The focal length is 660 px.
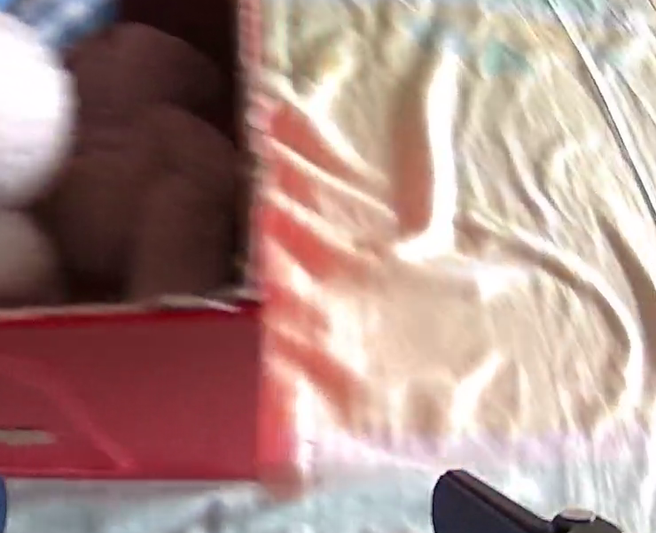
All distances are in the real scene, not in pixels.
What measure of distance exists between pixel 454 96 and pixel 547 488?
22.5 cm

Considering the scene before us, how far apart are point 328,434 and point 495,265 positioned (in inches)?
4.63

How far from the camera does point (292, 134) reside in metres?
0.341

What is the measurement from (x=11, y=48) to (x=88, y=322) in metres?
0.084

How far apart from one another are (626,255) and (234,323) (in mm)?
258

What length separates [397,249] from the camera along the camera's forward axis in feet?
1.008

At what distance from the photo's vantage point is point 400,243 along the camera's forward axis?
309 mm

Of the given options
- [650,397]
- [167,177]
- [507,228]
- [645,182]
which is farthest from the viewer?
[645,182]

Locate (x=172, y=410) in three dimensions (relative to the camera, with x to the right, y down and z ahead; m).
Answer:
(-0.042, 0.039, 0.174)

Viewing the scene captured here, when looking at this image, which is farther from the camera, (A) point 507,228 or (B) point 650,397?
(A) point 507,228

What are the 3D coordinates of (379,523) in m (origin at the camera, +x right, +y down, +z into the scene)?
(0.022, 0.096, 0.237)

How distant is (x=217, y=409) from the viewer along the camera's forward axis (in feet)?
0.582

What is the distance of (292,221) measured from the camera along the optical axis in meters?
0.309

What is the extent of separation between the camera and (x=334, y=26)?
0.402m

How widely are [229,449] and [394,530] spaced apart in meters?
0.076

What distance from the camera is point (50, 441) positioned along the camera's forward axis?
0.619 feet

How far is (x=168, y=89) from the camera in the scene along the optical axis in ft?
0.751

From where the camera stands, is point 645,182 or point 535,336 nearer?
point 535,336

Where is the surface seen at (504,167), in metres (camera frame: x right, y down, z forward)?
(0.096, -0.054, 0.347)

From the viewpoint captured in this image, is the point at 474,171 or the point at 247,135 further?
the point at 474,171

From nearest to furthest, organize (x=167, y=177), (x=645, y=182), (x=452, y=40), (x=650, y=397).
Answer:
(x=167, y=177) → (x=650, y=397) → (x=645, y=182) → (x=452, y=40)

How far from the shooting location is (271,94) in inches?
13.98
